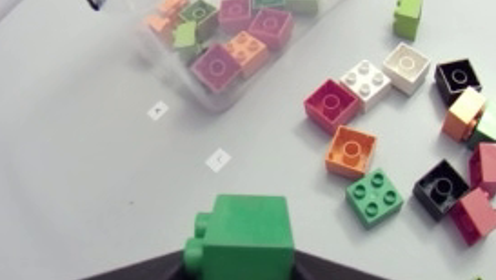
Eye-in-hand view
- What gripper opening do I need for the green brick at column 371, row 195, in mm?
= 33
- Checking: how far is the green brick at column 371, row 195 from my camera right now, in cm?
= 28.2
